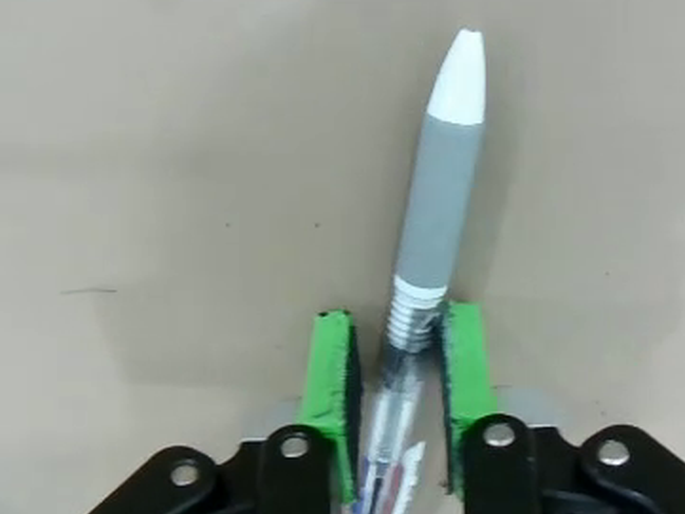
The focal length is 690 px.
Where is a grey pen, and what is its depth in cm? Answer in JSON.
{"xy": [452, 131], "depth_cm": 12.5}
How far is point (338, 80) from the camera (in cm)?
12.7
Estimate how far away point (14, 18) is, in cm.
11.7
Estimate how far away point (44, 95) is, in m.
0.125
